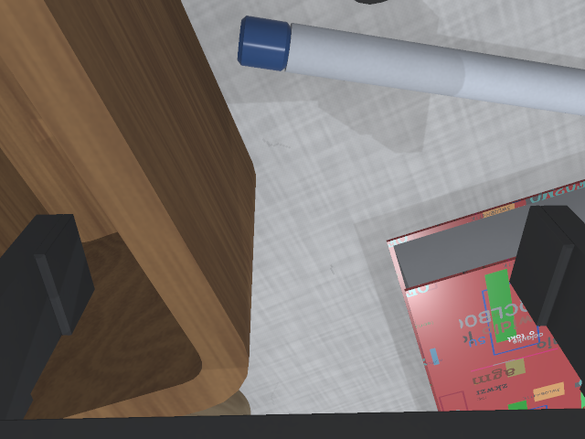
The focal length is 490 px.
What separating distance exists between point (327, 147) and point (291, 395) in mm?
102

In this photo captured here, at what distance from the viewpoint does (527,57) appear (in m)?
0.122

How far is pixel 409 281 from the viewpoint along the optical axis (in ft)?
0.443

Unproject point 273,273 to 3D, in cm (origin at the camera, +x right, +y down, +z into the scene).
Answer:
(-0.6, 1.7, 15.5)

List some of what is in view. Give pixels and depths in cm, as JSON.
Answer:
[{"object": "pen", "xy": [409, 66], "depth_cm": 11.1}, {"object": "bin", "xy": [153, 188], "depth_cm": 6.3}]

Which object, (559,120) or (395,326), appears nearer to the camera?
(559,120)

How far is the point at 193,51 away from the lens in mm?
108

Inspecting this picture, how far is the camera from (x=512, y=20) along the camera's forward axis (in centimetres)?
11.7

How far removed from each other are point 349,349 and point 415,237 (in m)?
0.051

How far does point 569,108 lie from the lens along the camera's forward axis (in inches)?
4.70

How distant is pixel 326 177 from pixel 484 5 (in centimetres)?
5.7

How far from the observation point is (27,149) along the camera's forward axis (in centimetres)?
12.6

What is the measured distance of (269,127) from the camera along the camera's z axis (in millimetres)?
129

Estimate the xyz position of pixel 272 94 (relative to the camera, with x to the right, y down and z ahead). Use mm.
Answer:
(-5, -32, 124)

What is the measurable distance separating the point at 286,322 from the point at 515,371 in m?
0.073

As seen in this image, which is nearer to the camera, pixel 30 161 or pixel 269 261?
pixel 30 161

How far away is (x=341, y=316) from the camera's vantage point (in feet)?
0.544
